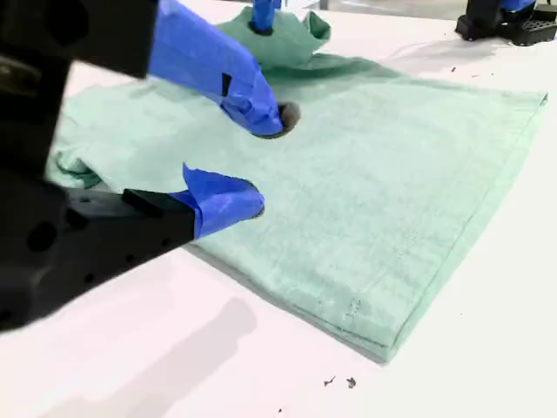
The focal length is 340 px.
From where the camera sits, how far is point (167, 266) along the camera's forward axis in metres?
0.24

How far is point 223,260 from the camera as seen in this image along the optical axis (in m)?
0.24

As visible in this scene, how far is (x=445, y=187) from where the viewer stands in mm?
275

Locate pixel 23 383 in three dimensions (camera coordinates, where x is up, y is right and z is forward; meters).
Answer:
(-0.093, -0.142, 0.187)

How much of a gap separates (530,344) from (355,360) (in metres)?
0.09

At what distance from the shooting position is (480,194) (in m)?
0.27

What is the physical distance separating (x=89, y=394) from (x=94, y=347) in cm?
2.7

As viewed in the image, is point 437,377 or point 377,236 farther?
point 377,236

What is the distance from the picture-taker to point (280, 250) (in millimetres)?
238

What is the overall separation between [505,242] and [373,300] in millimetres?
107

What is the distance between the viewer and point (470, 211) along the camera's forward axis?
25.6cm

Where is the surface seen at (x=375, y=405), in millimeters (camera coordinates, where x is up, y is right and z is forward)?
(-93, 46, 164)

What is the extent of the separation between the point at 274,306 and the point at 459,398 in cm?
10.7

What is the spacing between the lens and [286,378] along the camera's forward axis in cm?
17.7

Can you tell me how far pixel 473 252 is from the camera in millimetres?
228

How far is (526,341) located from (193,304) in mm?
190

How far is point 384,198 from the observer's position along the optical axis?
27.0cm

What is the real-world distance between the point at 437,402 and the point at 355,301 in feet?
0.21

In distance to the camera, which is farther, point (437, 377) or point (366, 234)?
point (366, 234)

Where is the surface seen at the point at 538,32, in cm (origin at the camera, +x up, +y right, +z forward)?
(25.7, 36.5, 48.3)
